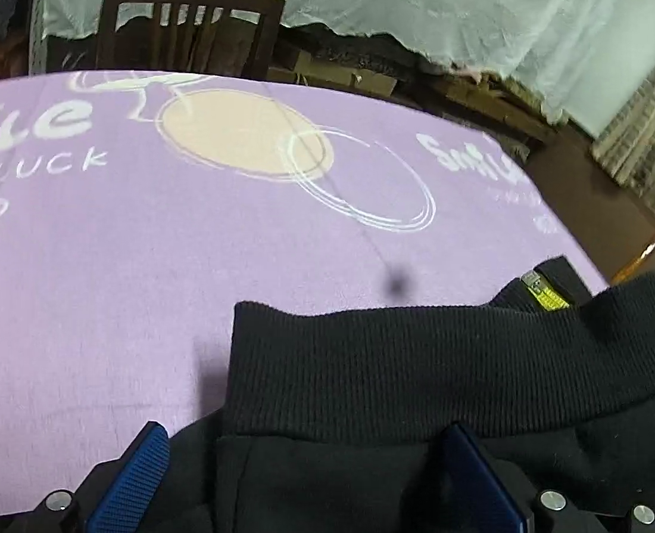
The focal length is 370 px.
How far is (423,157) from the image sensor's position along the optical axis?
41.2 centimetres

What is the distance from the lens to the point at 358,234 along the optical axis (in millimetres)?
252

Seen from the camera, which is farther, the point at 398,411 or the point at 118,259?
the point at 118,259

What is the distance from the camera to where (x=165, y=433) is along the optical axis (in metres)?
0.099

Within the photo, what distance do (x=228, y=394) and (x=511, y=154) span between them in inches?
63.81

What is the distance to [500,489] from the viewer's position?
70 mm

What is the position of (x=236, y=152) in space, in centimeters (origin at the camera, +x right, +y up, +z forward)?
(-6.8, 9.0, 26.8)

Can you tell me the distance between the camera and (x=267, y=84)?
39.1 cm

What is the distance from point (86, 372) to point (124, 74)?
32.5 centimetres

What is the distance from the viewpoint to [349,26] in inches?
34.07

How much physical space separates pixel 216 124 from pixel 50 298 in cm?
20.8

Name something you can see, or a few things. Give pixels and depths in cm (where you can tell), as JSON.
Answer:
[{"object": "wooden chair", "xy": [186, 31], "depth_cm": 57.6}, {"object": "purple cloth-covered table", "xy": [66, 288], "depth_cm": 14.0}, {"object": "yellow tag", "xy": [550, 297]}, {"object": "black sweatshirt", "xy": [424, 395], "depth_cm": 11.2}]

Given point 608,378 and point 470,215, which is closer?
point 608,378

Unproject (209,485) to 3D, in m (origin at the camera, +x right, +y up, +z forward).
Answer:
(-0.040, -0.074, 0.104)

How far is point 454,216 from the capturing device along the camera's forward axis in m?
0.340

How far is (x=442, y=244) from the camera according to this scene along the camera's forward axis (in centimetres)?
29.2

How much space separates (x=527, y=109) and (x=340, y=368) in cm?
151.5

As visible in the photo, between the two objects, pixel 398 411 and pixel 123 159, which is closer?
pixel 398 411
